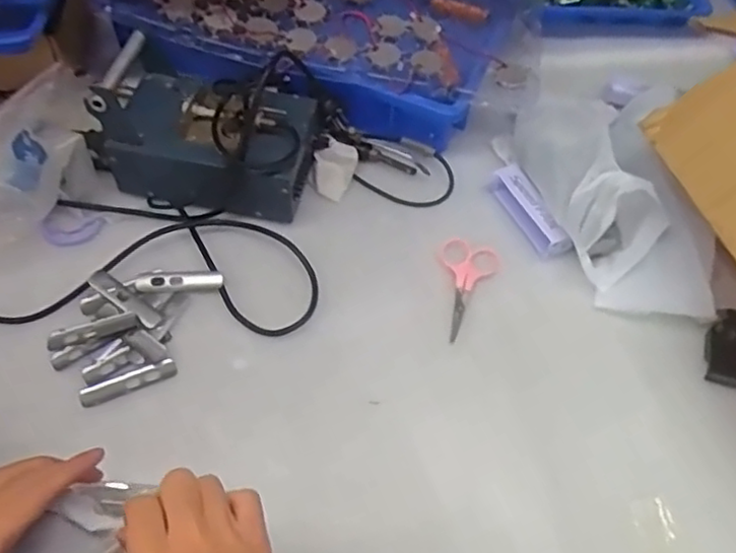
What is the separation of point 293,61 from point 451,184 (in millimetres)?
200

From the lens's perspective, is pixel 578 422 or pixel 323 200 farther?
pixel 323 200

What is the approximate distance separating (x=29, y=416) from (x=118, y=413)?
0.224 feet

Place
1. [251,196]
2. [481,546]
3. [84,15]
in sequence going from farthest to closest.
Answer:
[84,15] > [251,196] > [481,546]

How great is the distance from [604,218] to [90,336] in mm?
462

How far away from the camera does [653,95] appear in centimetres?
68.5

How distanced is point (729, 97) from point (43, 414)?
0.616 m

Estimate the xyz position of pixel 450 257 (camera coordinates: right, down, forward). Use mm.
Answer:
(78, -18, 659)

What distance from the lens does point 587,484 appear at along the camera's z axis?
0.558 meters

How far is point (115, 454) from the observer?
1.805 feet

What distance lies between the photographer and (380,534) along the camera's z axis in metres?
0.524

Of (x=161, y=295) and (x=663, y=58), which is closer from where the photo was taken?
(x=161, y=295)

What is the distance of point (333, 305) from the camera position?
61.6 centimetres

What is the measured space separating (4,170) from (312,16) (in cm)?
33.0

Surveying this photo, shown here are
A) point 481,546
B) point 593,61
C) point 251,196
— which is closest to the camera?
point 481,546

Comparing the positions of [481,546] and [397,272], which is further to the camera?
[397,272]

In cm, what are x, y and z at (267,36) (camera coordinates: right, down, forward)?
(-9.9, -23.7, 68.0)

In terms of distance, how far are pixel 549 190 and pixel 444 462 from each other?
28.1 centimetres

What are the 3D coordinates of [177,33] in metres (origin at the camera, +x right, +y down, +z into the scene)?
(-0.182, -0.231, 0.656)

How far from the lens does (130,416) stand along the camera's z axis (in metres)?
0.563

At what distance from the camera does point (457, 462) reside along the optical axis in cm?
55.0

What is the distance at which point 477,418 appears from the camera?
1.866ft

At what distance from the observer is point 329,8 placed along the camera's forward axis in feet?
2.326
